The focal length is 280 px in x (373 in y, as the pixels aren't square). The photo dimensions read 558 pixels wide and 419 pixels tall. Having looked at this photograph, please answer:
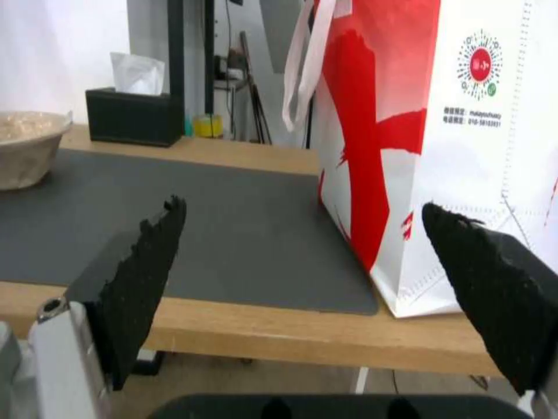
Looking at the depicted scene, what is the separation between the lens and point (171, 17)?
89.9 centimetres

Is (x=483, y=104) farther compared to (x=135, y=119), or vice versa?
(x=135, y=119)

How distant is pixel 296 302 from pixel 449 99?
209mm

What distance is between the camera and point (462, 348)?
0.903ft

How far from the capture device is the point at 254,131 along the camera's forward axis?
2.822 m

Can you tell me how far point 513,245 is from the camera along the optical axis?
85 millimetres

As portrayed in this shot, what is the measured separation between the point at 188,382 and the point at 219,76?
4.814ft

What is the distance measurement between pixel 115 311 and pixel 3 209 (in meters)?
0.487

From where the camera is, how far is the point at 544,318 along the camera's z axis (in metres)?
0.069

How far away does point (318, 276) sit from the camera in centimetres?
34.5

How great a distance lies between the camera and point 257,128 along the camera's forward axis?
2.749m

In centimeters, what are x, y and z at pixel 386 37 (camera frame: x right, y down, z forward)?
(10.4, -12.4, 26.4)

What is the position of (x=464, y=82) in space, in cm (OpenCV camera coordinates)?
(16.8, -8.7, 24.9)

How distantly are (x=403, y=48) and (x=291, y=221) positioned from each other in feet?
0.836

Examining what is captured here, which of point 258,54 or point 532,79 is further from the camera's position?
point 258,54

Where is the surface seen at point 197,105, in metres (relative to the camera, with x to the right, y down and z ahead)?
(-0.386, -0.379, 1.345)

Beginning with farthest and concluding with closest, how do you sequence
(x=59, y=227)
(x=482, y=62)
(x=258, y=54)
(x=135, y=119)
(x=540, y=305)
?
(x=258, y=54), (x=135, y=119), (x=59, y=227), (x=482, y=62), (x=540, y=305)

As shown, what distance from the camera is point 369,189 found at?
0.990 ft

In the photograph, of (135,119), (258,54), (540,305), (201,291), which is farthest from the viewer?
(258,54)

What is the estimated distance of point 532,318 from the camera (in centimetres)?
7.2

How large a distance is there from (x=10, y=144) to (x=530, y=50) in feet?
2.055

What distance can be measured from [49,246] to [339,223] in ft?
1.224
